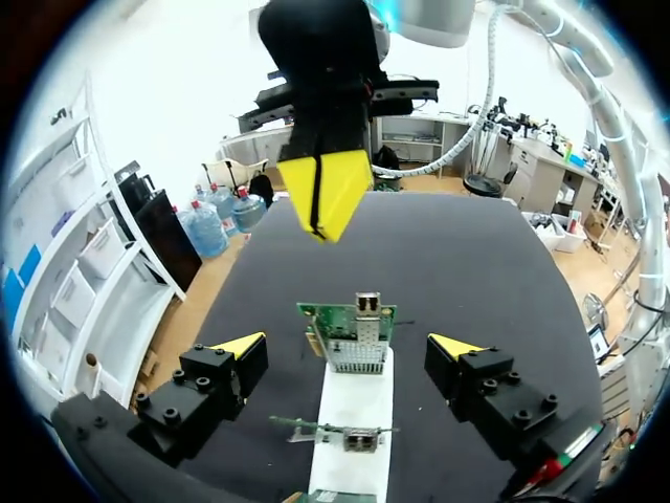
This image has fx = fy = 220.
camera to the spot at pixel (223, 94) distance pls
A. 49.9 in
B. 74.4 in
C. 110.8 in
B
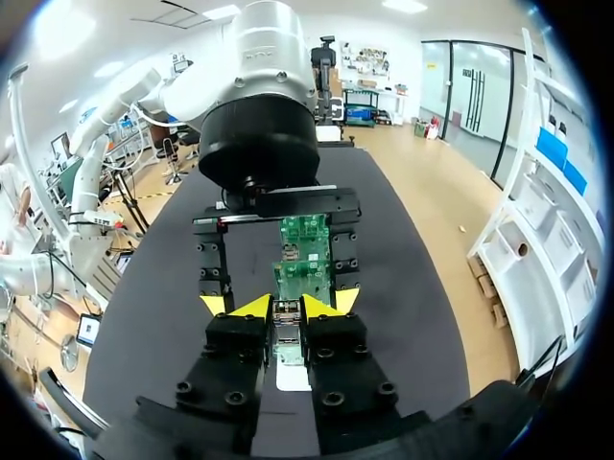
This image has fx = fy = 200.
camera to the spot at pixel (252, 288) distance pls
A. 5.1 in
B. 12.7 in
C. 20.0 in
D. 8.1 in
B
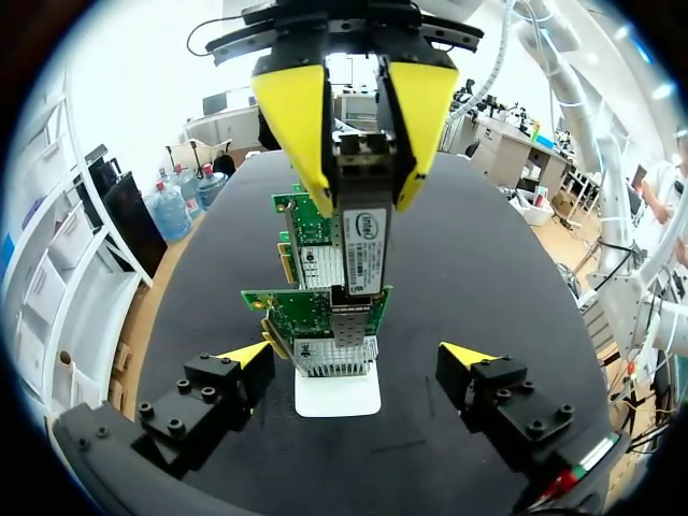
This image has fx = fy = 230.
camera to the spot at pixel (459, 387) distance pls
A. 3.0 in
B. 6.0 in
A
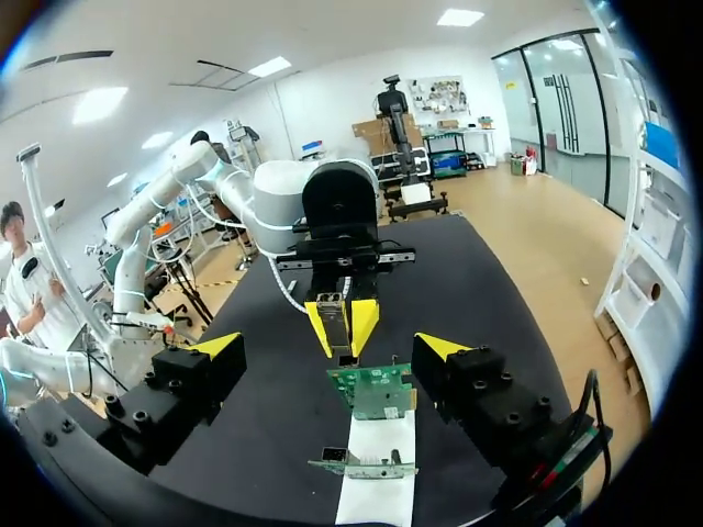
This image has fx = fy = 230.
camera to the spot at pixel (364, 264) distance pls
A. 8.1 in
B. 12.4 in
A
